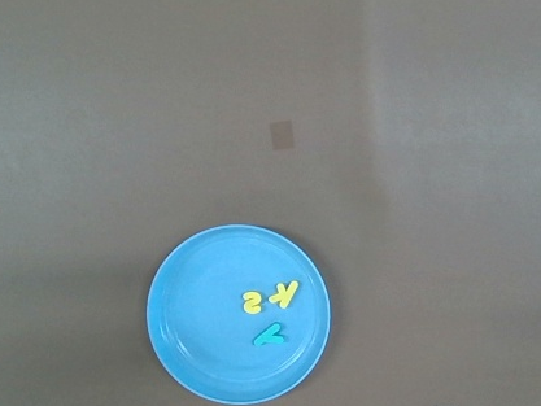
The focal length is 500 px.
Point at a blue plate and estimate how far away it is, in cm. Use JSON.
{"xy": [226, 339], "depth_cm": 56.2}
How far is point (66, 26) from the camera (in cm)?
53.4
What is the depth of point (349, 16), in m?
0.538
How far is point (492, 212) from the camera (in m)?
0.561
